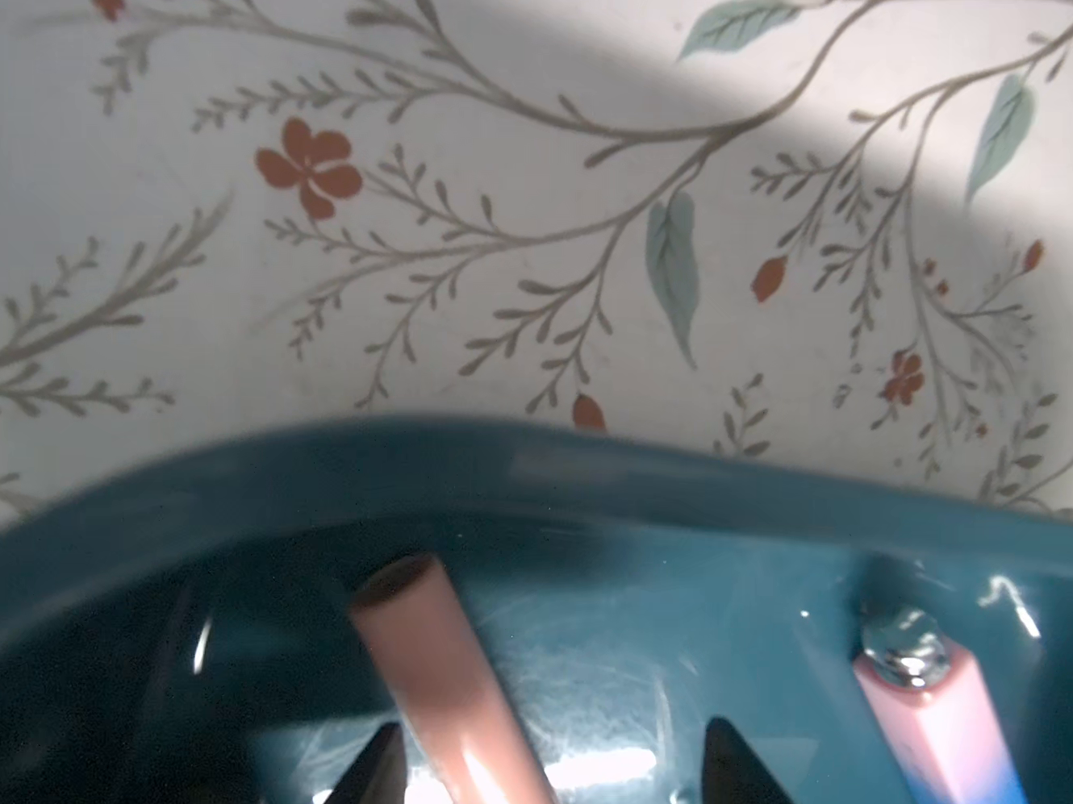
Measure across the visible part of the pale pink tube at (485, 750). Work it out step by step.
Actual size ≈ 1.6 cm
Edges: (437, 774), (521, 733)
Apparent size = √((521 − 437)² + (774 − 733)²) = 93 px
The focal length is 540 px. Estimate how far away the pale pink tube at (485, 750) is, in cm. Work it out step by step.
Depth = focal length × actual size ÷ apparent size = 540 × 1.6 ÷ 93 = 9.3 cm
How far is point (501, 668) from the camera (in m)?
0.106
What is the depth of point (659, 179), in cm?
10.8
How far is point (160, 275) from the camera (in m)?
0.085
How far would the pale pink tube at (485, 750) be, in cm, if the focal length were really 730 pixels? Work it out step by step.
Depth = focal length × actual size ÷ apparent size = 730 × 1.6 ÷ 93 = 12.6 cm
